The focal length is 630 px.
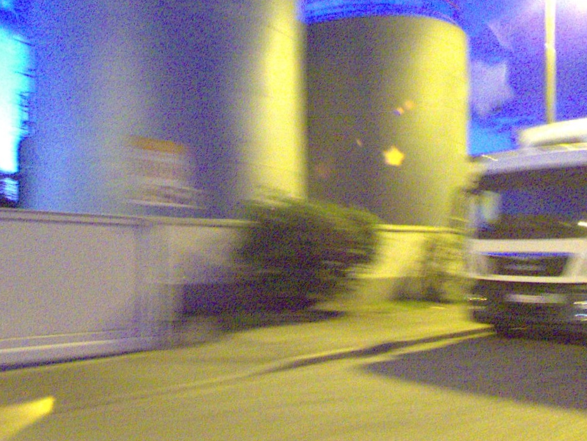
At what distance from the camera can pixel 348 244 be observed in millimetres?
12266

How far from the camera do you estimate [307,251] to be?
11229 mm

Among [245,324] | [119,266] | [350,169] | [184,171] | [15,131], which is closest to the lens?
[119,266]

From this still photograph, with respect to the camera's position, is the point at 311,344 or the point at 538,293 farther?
the point at 538,293

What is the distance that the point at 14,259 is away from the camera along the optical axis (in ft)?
24.9

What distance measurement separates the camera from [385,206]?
1845 centimetres

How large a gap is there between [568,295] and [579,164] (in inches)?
76.7

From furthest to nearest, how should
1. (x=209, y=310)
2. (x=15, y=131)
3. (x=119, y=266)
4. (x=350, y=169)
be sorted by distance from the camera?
(x=350, y=169) → (x=15, y=131) → (x=209, y=310) → (x=119, y=266)

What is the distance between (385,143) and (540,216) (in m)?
8.37

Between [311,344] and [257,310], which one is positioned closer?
[311,344]

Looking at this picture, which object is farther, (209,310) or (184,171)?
(184,171)

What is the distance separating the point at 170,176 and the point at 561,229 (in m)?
6.29

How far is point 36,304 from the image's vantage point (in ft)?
25.6

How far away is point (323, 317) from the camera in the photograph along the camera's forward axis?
462 inches

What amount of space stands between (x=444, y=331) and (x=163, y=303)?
488cm

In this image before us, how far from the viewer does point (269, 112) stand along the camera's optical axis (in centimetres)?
1409

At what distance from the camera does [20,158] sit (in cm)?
1613

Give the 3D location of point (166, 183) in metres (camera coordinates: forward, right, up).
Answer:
(10.82, -2.23, 0.62)

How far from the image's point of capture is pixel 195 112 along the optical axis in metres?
13.0

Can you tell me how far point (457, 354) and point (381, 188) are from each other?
379 inches

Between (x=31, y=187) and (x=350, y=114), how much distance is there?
9.22 metres

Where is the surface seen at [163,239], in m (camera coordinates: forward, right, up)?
(10.65, -2.26, -0.31)

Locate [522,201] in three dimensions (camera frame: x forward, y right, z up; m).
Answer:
(11.96, 4.07, 0.31)
